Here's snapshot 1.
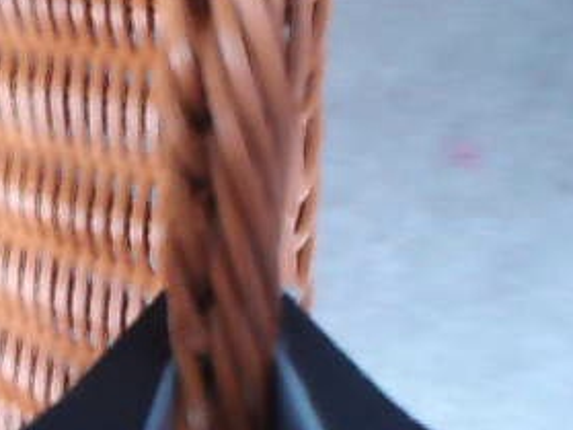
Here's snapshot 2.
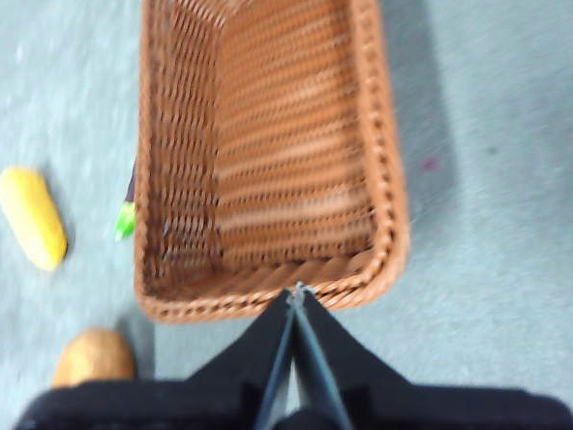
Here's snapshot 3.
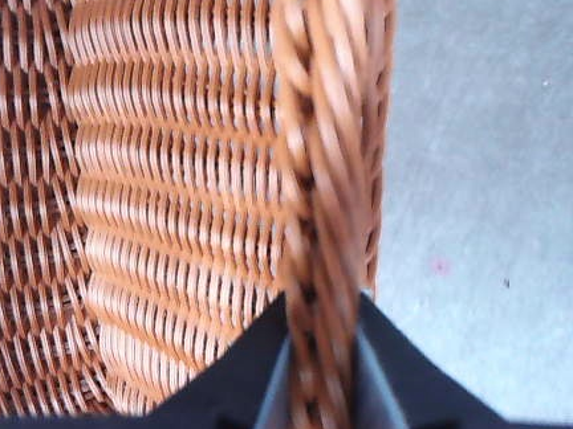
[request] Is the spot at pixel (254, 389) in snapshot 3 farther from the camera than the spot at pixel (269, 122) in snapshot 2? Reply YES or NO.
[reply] NO
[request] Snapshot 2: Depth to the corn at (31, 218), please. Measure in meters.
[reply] About 0.441 m
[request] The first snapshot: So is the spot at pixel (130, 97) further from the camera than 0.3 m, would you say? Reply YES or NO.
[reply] NO
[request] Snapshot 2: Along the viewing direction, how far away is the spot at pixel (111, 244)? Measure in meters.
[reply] About 0.411 m
